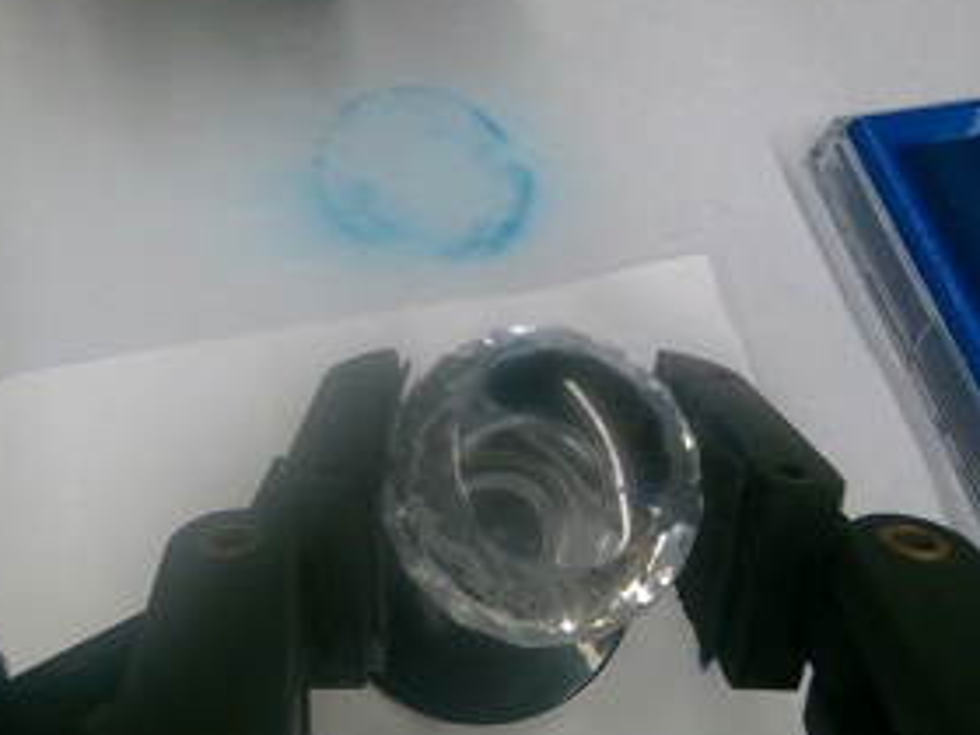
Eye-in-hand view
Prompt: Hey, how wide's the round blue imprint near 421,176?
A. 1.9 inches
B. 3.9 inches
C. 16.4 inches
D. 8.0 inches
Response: A

